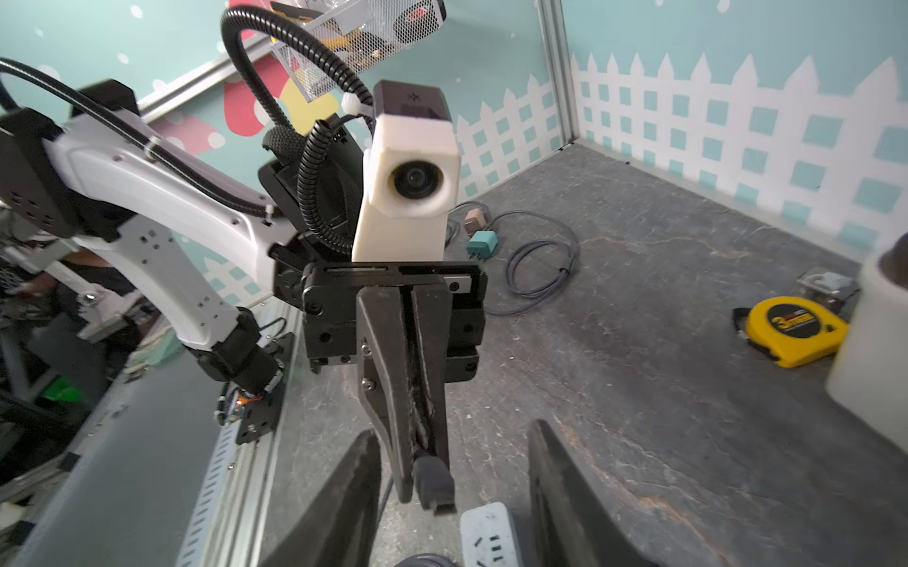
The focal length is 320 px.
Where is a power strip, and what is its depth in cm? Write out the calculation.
Location: (487, 524)
Edge pixels: (461, 539), (515, 533)
Size in the image = sqrt((515 - 461)**2 + (539 - 533)**2) = 54 px
Physical size ~ 4.6 cm
Distance from the camera = focal length * physical size / size in the image = 320 * 4.6 / 54 = 27.3 cm
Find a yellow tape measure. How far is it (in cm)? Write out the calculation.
Location: (792, 329)
Edge pixels: (782, 296), (802, 364)
Size in the image = sqrt((802 - 782)**2 + (364 - 296)**2) = 71 px
Physical size ~ 6.0 cm
Distance from the camera = focal length * physical size / size in the image = 320 * 6.0 / 71 = 27.0 cm
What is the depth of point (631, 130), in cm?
60.1
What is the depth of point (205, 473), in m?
0.481
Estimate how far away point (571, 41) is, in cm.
64.8
